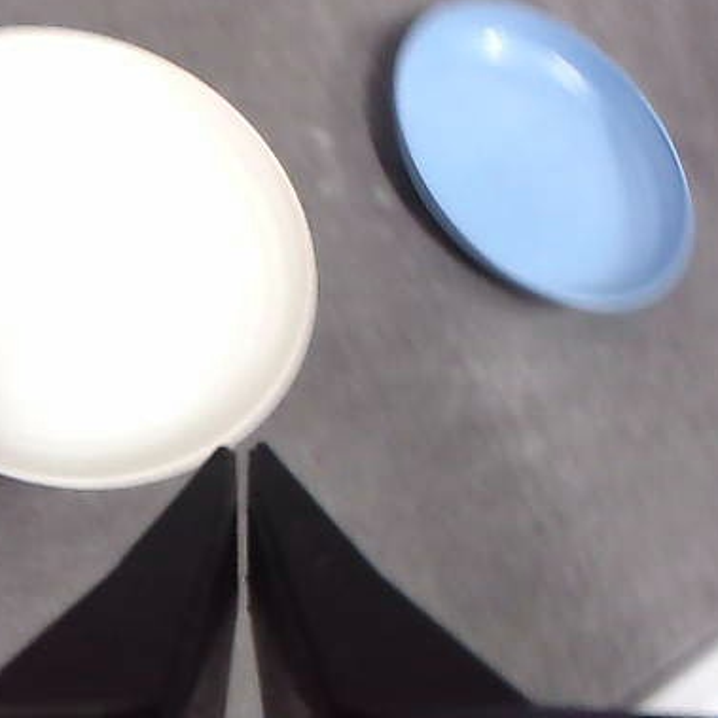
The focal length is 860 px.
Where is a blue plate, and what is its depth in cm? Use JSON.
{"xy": [542, 152], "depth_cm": 51.3}
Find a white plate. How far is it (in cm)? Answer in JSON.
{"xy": [57, 254], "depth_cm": 36.2}
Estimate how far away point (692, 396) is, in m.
0.478
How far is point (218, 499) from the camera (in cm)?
10.3
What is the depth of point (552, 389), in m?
0.440
